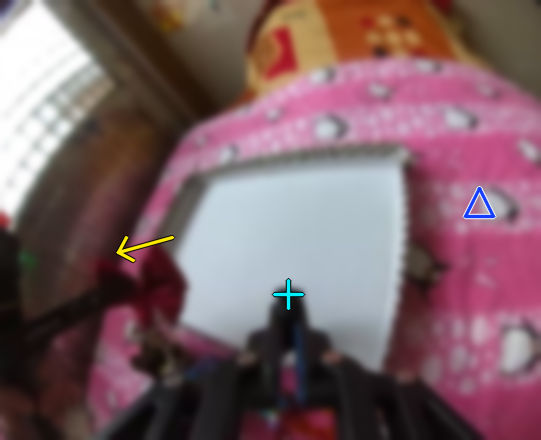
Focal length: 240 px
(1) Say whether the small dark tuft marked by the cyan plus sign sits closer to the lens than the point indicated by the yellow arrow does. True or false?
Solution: True
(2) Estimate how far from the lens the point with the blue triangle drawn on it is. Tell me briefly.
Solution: Somewhere near 17.1 cm.
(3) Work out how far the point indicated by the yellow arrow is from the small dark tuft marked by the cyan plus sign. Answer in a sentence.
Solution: My estimate is 60.5 cm.
